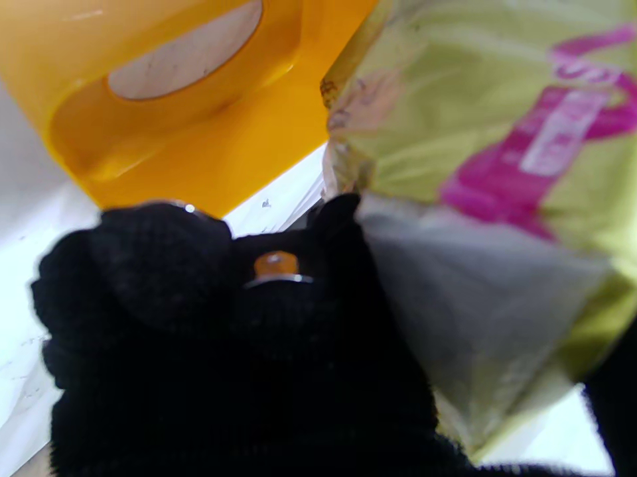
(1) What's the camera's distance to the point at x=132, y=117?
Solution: approx. 18.0 centimetres
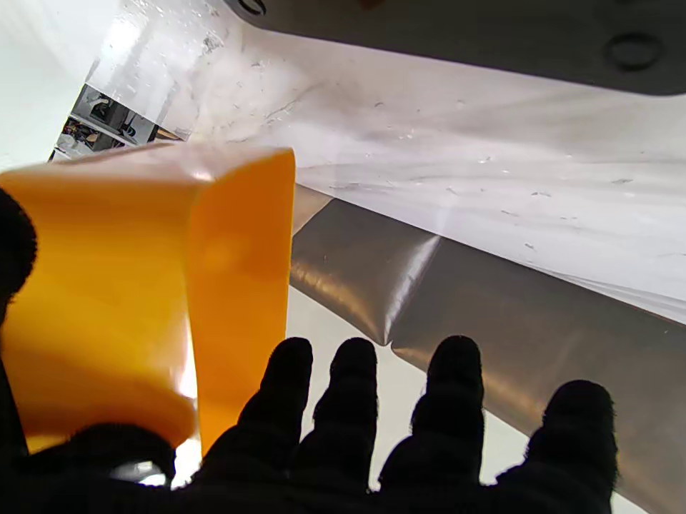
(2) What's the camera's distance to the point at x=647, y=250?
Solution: approx. 27.7 centimetres
